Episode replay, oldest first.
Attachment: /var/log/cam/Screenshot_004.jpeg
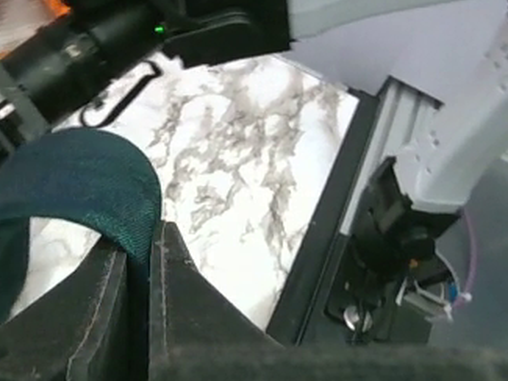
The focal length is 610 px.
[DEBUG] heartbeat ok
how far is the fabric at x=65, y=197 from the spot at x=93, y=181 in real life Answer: My estimate is 0.7 centimetres.
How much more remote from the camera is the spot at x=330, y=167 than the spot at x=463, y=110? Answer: Roughly 29.1 centimetres.
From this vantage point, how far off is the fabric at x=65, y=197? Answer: About 12.5 centimetres from the camera.
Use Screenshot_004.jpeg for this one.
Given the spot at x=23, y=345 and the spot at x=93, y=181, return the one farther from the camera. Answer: It's the spot at x=93, y=181.
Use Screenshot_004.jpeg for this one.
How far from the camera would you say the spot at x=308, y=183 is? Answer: The spot at x=308, y=183 sits about 77.0 centimetres away.
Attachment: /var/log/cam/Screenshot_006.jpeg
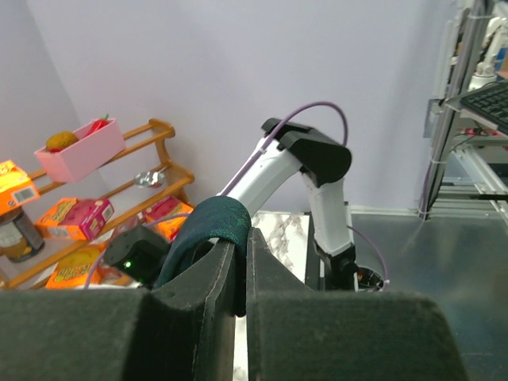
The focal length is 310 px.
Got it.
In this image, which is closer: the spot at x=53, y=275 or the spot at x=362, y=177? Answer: The spot at x=53, y=275 is closer to the camera.
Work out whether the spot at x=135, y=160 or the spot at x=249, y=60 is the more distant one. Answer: That's the spot at x=135, y=160.
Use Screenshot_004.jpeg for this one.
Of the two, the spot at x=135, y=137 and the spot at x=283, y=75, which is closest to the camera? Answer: The spot at x=135, y=137 is nearer the lens.
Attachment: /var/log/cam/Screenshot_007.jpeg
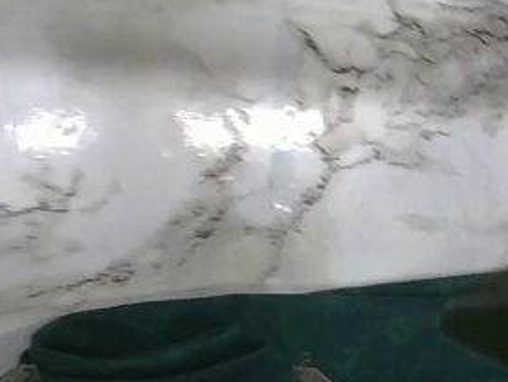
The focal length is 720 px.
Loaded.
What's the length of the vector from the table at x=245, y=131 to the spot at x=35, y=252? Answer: It comes to 7.6 centimetres.
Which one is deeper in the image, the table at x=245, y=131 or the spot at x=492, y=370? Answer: The spot at x=492, y=370 sits farther back.
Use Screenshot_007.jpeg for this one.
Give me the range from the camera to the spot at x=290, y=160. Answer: Roughly 24.0 centimetres.
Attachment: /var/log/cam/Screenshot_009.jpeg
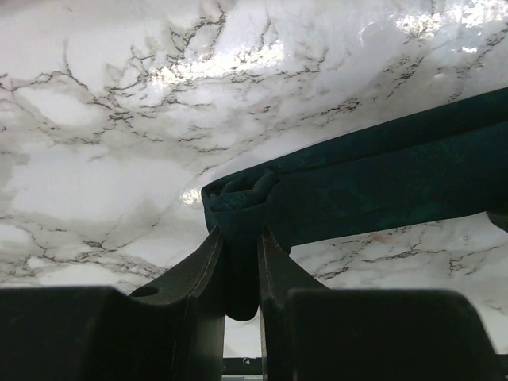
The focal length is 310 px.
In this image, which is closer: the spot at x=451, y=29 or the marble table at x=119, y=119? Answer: That's the spot at x=451, y=29.
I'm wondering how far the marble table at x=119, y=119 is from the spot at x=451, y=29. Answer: I'd say 18.2 centimetres.
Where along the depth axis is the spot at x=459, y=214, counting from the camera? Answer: 17.0 centimetres or so.
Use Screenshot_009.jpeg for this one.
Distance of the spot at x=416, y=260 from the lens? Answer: The depth is 18.9 centimetres.
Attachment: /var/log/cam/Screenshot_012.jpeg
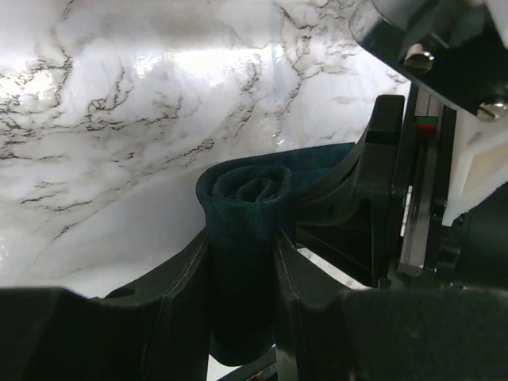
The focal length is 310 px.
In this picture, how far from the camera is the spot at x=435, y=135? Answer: Close to 11.0 centimetres.
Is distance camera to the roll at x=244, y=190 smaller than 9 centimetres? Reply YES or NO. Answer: NO.
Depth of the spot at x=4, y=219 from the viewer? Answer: Depth: 14.5 centimetres.
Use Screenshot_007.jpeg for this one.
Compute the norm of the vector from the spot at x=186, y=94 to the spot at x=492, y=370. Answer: My estimate is 15.7 centimetres.
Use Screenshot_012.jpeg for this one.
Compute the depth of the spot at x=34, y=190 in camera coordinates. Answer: That's 14.9 centimetres.
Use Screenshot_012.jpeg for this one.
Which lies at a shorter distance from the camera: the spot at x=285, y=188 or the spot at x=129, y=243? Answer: The spot at x=285, y=188, it seems.
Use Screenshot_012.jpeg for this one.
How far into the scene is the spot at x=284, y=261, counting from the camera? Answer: 9.8 centimetres from the camera.
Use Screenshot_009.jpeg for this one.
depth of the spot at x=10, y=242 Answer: It's roughly 22.2 centimetres from the lens.
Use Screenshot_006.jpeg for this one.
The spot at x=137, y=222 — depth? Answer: I'd say 90.8 centimetres.
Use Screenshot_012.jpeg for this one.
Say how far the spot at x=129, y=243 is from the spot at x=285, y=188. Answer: Somewhere around 9.7 centimetres.
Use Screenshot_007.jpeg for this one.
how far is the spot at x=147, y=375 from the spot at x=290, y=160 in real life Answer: Around 8.9 centimetres.
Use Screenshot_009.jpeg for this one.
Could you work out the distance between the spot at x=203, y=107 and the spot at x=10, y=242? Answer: Just about 17.7 centimetres.
